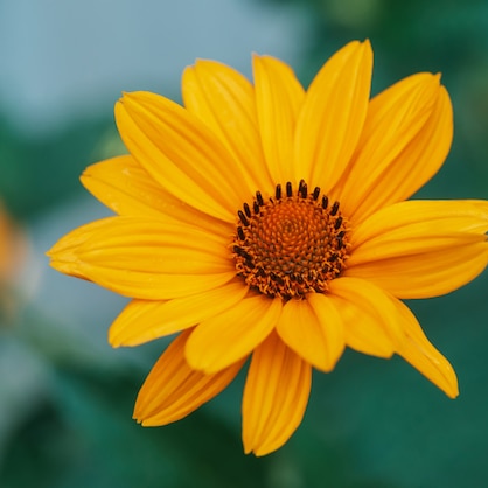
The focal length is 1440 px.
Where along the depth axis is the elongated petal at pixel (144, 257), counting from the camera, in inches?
8.3 in.

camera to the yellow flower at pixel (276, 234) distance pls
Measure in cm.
23.5 cm.

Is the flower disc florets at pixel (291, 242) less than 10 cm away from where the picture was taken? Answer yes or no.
No.

